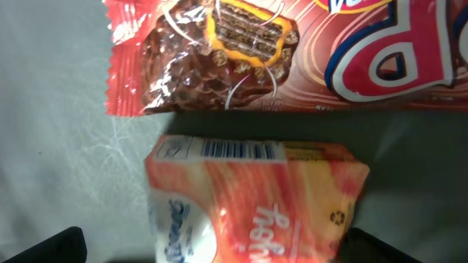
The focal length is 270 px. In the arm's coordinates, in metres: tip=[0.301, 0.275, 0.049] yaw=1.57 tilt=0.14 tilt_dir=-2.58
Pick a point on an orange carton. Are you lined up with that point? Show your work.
Orange carton: pixel (257, 218)
Going straight down, the gripper lands at: (207, 242)
Offset right in the picture: about 0.017 m
Offset up in the picture: about 0.012 m
Picture right, in the arm's axes = (cos(yaw), sin(yaw)) = (cos(1.57), sin(1.57)) = (0.001, 1.000)
Picture up, in the arm's axes = (-sin(yaw), cos(yaw)) = (-1.000, 0.001)
Move = offset right * picture right + offset up * picture up = 0.017 * (0.001, 1.000) + 0.012 * (-1.000, 0.001) = (-0.012, 0.017) m
Target = tip + move = (0.301, 0.275) + (-0.012, 0.017) = (0.289, 0.292) m
Length of the move = sqrt((-0.012)^2 + 0.017^2) = 0.021 m
Lined up (within 0.02 m)? 0.021 >= 0.02, so no
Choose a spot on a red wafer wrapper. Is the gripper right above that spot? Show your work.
Red wafer wrapper: pixel (290, 49)
Going straight down, the gripper lands at: (207, 242)
Offset right in the picture: about 0.024 m
Offset up in the picture: about 0.065 m
Picture right, in the arm's axes = (cos(yaw), sin(yaw)) = (cos(1.57), sin(1.57)) = (0.001, 1.000)
Picture up, in the arm's axes = (-sin(yaw), cos(yaw)) = (-1.000, 0.001)
Move = offset right * picture right + offset up * picture up = 0.024 * (0.001, 1.000) + 0.065 * (-1.000, 0.001) = (-0.065, 0.024) m
Target = tip + move = (0.301, 0.275) + (-0.065, 0.024) = (0.236, 0.299) m
Length of the move = sqrt((-0.065)^2 + 0.024^2) = 0.069 m
Lined up (within 0.02 m)? 0.069 >= 0.02, so no
